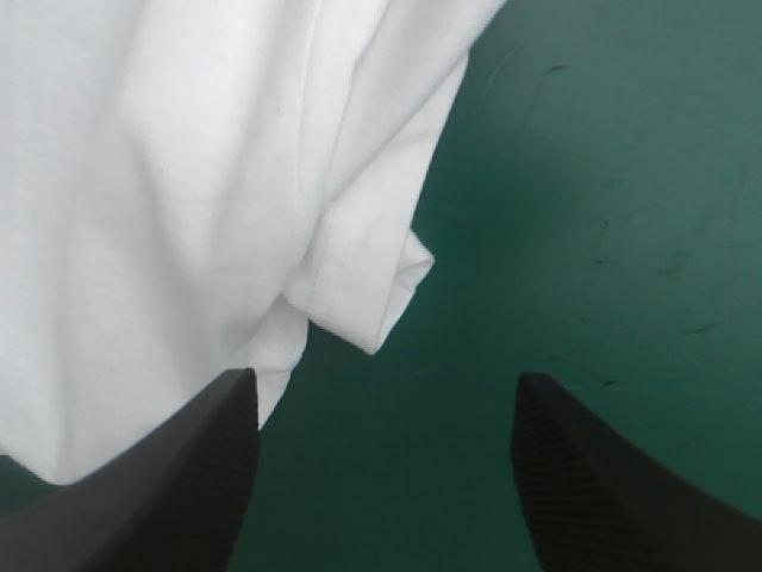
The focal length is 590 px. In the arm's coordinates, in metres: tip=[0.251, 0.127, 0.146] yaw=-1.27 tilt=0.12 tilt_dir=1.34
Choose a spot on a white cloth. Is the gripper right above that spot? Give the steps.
White cloth: at (216, 161)
Where the gripper would land: (404, 303)
Error right in the image ≈ -0.055 m
Error up in the image ≈ 0.043 m
Image right, in the arm's axes = (cos(yaw), sin(yaw)) = (cos(-1.27), sin(-1.27)) = (0.296, -0.955)
Image up, in the arm's axes = (-sin(yaw), cos(yaw)) = (0.955, 0.296)
Move = error right · image right + error up · image up = -0.055 · (0.296, -0.955) + 0.043 · (0.955, 0.296) = (0.025, 0.065) m
New position = tip + move = (0.251, 0.127) + (0.025, 0.065) = (0.276, 0.192) m
Length of the move = √(0.025² + 0.065²) = 0.070 m
Lined up (within 0.02 m)? 0.070 ≥ 0.02, so no
